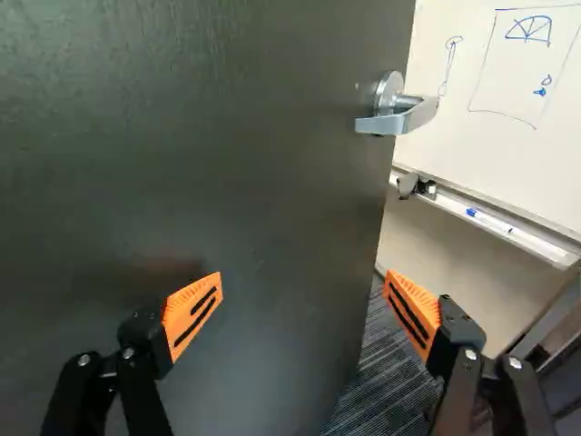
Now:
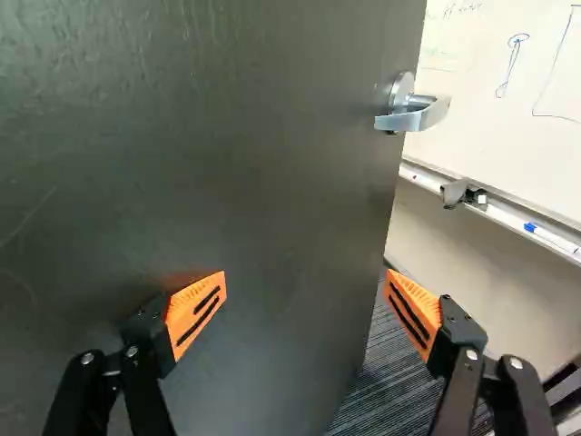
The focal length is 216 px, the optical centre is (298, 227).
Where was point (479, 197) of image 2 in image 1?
[430, 188]
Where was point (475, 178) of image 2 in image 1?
[426, 170]
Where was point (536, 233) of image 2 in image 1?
[476, 217]
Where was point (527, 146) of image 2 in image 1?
[466, 139]
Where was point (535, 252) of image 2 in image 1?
[482, 235]
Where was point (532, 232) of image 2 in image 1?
[473, 216]
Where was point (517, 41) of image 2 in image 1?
[453, 43]
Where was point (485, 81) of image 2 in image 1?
[428, 81]
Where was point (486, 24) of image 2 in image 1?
[426, 28]
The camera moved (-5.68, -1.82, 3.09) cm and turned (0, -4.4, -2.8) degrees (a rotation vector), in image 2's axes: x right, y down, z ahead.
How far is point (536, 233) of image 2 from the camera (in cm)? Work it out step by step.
In image 1: (476, 217)
Lens distortion: too large to triangulate
Depth ≈ 54.5 cm
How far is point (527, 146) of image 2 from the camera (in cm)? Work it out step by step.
In image 1: (466, 139)
Lens distortion: too large to triangulate
Depth ≈ 55.6 cm
